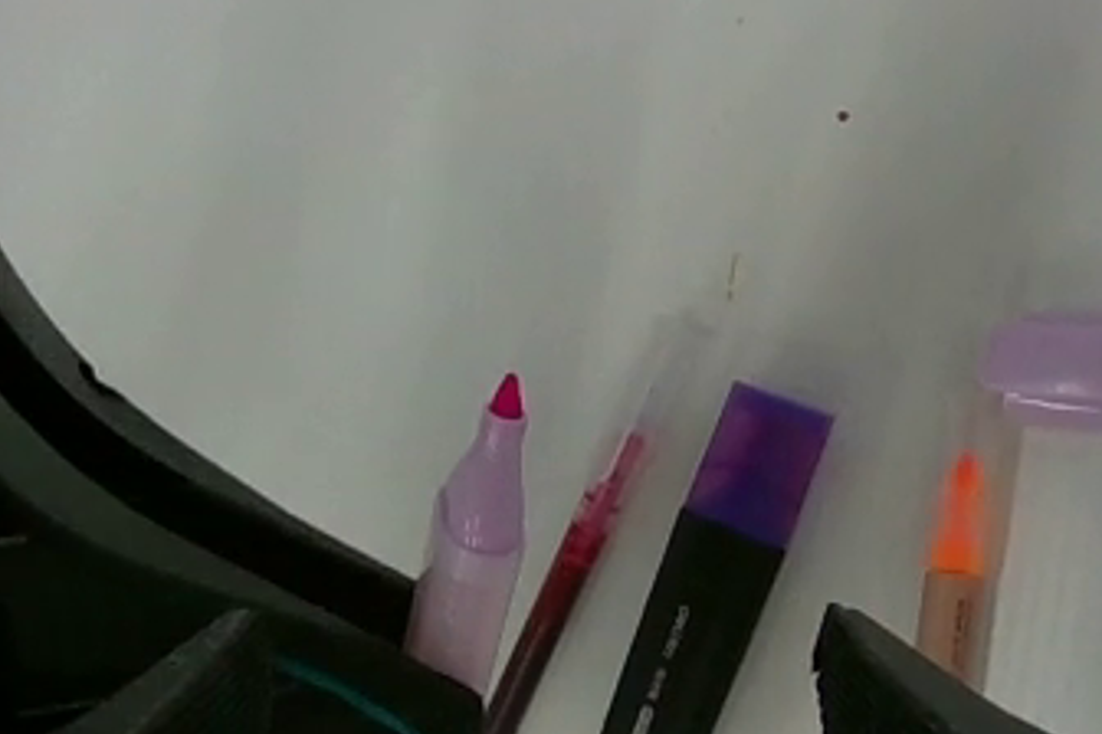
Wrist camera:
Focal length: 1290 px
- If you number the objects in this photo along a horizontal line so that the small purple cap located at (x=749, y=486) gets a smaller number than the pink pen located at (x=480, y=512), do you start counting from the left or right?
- right
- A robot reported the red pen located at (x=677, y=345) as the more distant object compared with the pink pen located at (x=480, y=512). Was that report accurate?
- yes
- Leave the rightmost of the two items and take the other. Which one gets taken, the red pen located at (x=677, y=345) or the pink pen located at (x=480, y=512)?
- the pink pen
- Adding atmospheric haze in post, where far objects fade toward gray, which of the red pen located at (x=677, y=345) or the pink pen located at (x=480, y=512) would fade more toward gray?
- the red pen
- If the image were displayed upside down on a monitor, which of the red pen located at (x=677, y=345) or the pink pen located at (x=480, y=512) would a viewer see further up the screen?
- the pink pen
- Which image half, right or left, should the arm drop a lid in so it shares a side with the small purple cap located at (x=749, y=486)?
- right
